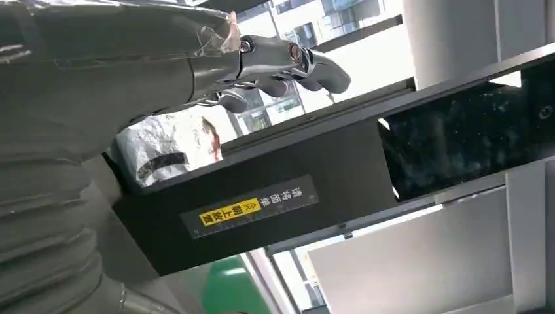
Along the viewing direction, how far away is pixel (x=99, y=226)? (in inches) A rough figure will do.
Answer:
17
